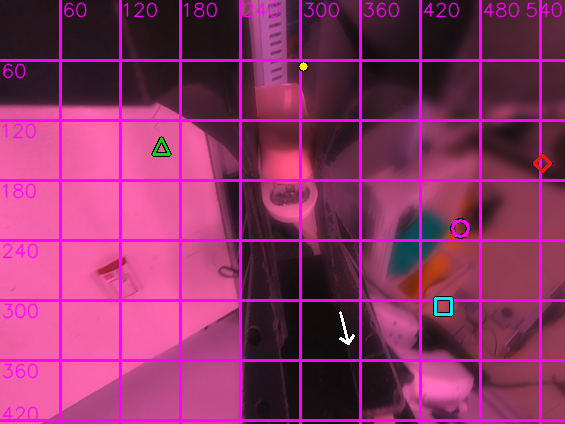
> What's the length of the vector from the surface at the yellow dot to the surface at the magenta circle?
about 2394 mm
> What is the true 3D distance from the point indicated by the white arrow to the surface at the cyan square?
about 2318 mm
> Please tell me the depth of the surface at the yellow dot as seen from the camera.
about 477 mm
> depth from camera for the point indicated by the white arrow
about 168 mm
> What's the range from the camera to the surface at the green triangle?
about 412 mm
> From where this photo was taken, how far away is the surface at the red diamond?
about 2171 mm
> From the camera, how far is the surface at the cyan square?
about 2182 mm
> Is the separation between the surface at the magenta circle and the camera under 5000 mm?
yep
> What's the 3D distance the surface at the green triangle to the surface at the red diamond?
about 2536 mm
